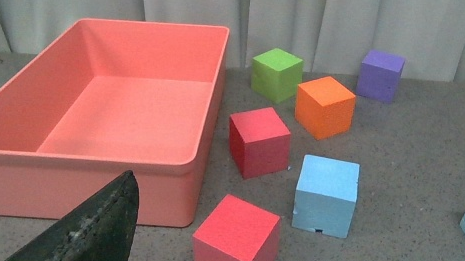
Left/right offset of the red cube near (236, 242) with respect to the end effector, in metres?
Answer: 0.035 m to the left.
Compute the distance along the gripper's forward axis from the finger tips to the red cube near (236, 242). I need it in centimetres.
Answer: Approx. 16.9 cm.
